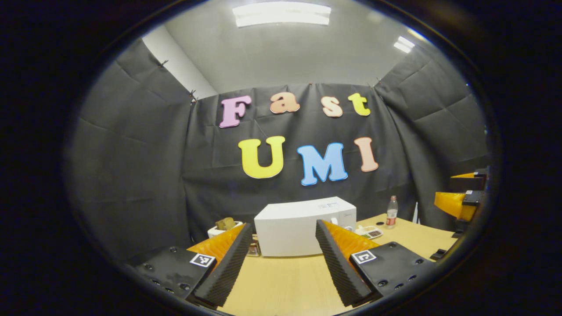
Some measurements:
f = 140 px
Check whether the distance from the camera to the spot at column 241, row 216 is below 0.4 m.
No
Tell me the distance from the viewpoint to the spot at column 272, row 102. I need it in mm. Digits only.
1209
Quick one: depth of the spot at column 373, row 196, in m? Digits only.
0.907
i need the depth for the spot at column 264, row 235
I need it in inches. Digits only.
21.0
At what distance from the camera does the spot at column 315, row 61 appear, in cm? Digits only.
178.8
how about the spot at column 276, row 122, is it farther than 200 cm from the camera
No
